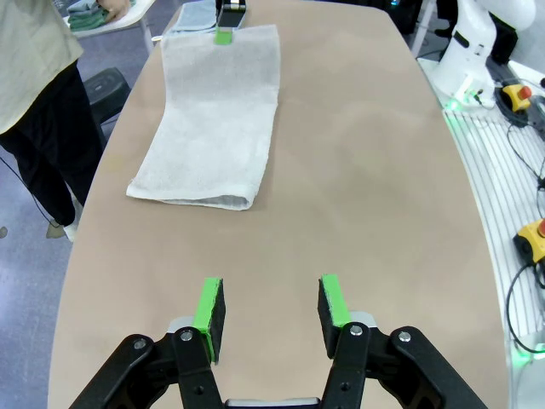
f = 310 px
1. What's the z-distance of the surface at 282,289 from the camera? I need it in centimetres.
35.1 centimetres
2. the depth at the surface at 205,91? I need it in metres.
0.485 metres
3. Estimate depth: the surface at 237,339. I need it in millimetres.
322 millimetres
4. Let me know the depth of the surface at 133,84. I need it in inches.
74.3 inches
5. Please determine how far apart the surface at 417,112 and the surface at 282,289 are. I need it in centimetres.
40.4 centimetres
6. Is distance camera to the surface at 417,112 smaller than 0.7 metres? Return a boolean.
True
